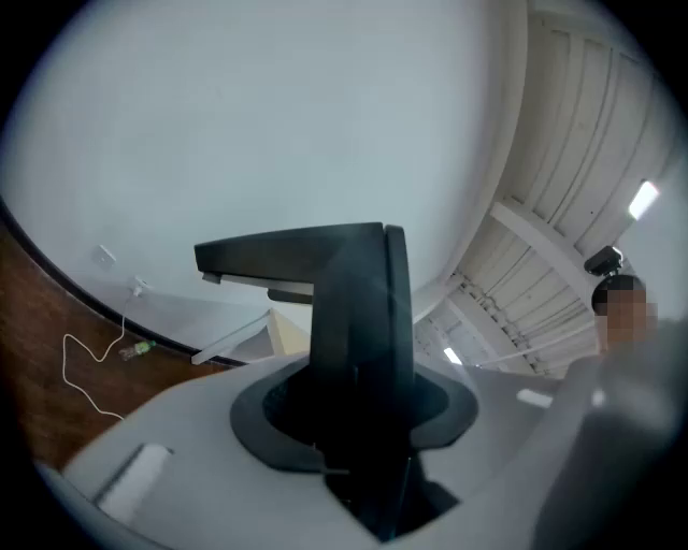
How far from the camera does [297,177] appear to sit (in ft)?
1.625

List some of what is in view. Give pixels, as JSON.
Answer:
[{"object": "telephone", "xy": [350, 310]}, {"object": "cable", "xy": [72, 385]}]

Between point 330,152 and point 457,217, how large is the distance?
1147 mm

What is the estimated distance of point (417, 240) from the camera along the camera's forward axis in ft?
3.668

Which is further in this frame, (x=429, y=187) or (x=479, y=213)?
(x=479, y=213)

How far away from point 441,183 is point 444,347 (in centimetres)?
316.5

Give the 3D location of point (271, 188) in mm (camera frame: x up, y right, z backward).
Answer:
(289, -251, -483)

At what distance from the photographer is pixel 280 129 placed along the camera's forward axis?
358 mm

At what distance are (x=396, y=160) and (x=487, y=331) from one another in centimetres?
243.7

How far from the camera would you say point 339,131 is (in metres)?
0.428

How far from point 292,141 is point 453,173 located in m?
0.873

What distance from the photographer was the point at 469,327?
1.915m

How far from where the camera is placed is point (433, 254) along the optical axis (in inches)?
55.46

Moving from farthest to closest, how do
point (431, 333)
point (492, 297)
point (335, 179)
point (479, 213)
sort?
point (431, 333) → point (492, 297) → point (479, 213) → point (335, 179)

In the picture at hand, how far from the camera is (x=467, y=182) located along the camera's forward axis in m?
0.849

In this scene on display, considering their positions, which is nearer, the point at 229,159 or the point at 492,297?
the point at 229,159

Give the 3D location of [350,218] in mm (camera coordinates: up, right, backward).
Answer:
(259, 23, -734)

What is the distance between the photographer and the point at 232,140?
32.0 centimetres
